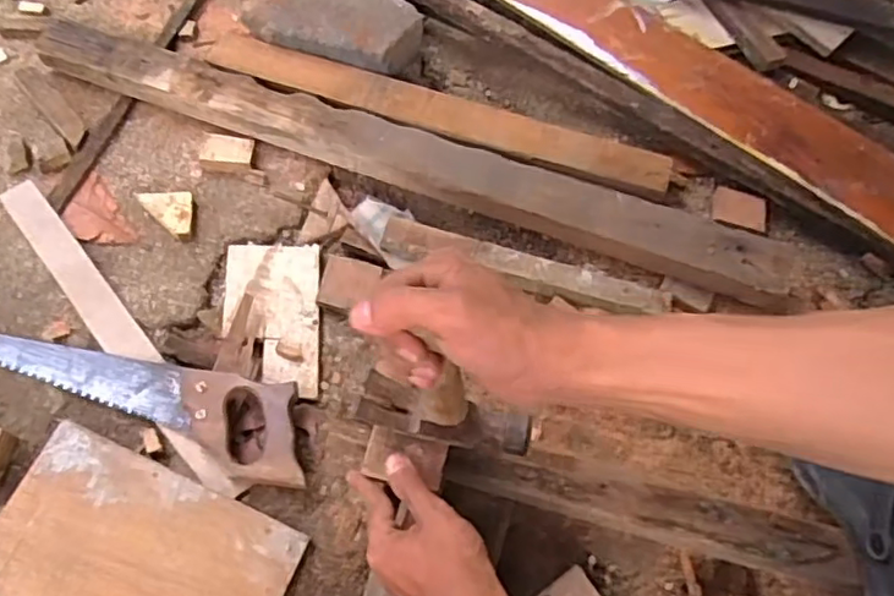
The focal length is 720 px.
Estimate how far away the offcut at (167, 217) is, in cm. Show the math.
Edge pixels: (137, 201), (195, 201)
Real span ≈ 6.6 cm
Span in the image = 195 - 137 = 58 px
Depth = focal length × real span / span in the image = 720 × 6.6 / 58 = 81.9 cm
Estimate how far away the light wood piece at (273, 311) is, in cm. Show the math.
Edge pixels: (304, 244), (303, 399)
Real span ≈ 16.6 cm
Span in the image = √((304 - 303)² + (399 - 244)²) = 155 px
Depth = focal length × real span / span in the image = 720 × 16.6 / 155 = 77.1 cm
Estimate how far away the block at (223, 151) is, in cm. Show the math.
Edge pixels: (198, 153), (255, 153)
Real span ≈ 6.7 cm
Span in the image = 255 - 198 = 57 px
Depth = focal length × real span / span in the image = 720 × 6.7 / 57 = 84.6 cm
